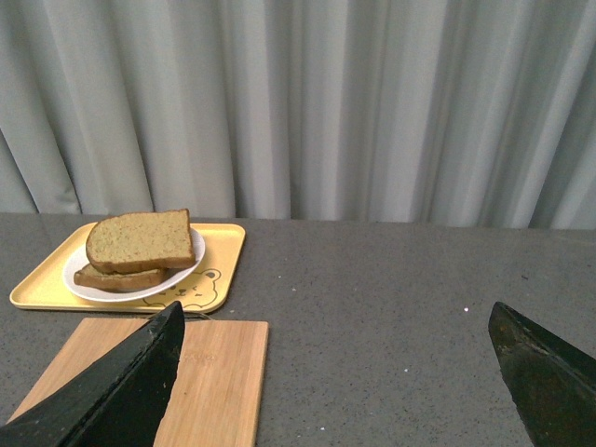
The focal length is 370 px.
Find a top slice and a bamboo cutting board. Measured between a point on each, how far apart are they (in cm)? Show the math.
Top slice: at (131, 242), depth ≈ 51.9 cm
Bamboo cutting board: at (216, 393), depth ≈ 37.2 cm
Offset in the image plane ≈ 21.1 cm
Depth offset = 51.9 − 37.2 = 14.7 cm
Total distance = √(offset in the image plane² + depth offset²) = √(21.1² + 14.7²) = 25.7 cm
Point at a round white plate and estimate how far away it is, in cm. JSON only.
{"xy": [77, 261], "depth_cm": 56.0}
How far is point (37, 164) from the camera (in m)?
0.681
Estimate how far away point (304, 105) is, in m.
0.655
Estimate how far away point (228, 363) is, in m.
0.410
